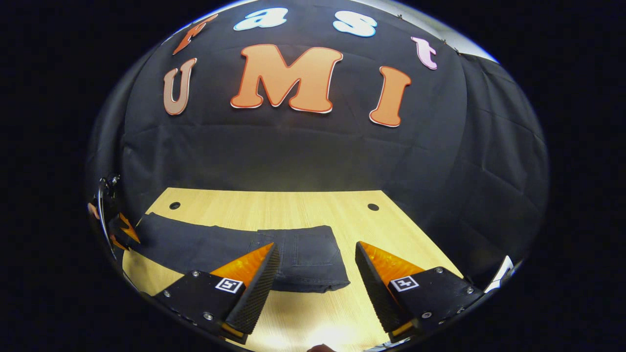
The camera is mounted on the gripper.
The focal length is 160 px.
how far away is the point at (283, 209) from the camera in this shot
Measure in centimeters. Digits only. 59.0
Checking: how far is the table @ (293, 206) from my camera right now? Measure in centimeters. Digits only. 61.4
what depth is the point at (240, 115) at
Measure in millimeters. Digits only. 469
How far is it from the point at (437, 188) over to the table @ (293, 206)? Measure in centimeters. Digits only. 80.7
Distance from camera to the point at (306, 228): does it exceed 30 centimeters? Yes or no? Yes
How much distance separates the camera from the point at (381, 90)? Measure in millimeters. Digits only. 472
